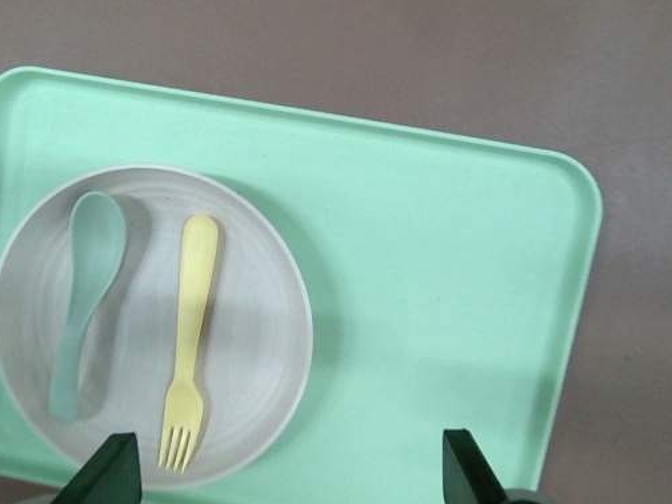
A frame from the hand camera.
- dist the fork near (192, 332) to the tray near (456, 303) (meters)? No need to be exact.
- Close to 0.16 meters.
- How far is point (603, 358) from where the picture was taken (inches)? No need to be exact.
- 12 inches from the camera.
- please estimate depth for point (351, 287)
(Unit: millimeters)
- I'd estimate 320 millimeters.
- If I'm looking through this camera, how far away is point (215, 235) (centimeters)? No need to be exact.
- It's about 31 centimeters away.
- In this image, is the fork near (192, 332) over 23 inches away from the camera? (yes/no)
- No.
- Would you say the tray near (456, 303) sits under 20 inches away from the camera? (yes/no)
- Yes.
